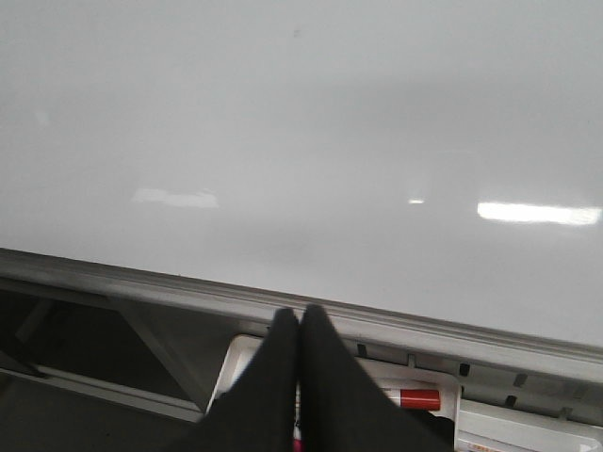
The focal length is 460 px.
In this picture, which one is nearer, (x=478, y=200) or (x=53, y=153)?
(x=478, y=200)

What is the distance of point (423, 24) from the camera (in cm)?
22.7

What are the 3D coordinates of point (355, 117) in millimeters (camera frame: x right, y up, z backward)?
(27, 52, -244)

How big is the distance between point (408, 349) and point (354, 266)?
0.052m

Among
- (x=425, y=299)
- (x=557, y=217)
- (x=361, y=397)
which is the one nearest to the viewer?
(x=361, y=397)

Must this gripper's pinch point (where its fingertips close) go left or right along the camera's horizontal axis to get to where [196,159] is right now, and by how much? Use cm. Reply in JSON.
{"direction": "left", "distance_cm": 6.6}

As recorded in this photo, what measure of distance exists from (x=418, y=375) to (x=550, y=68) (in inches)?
9.76

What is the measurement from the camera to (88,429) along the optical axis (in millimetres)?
1082

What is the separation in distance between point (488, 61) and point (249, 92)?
4.93 inches

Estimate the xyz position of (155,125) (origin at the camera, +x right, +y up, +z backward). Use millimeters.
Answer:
(-91, 55, -283)

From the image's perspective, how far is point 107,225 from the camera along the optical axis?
0.981 feet

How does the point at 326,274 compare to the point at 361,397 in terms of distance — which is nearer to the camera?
the point at 361,397

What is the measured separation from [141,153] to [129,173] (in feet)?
0.051

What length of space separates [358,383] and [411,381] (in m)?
0.319

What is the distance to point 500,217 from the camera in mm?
229

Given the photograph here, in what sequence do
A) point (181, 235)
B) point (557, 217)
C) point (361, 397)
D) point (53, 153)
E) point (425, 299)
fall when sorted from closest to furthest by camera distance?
point (361, 397), point (557, 217), point (425, 299), point (181, 235), point (53, 153)

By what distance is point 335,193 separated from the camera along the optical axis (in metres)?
0.252

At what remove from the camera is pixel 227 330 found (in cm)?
43.0

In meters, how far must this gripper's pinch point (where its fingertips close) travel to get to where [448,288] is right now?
0.143

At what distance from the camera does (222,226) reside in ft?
0.899

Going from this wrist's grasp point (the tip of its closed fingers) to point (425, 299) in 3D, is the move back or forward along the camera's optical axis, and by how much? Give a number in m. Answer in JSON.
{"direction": "forward", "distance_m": 0.126}

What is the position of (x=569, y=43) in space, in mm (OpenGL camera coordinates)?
(118, 77, -208)

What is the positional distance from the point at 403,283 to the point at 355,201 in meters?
0.051

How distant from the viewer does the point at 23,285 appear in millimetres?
329

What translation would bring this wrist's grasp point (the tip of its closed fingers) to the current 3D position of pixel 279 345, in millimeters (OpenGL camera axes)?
(-6, 6, 26)

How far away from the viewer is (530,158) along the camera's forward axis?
22.2 centimetres

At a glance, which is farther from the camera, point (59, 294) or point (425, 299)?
point (59, 294)
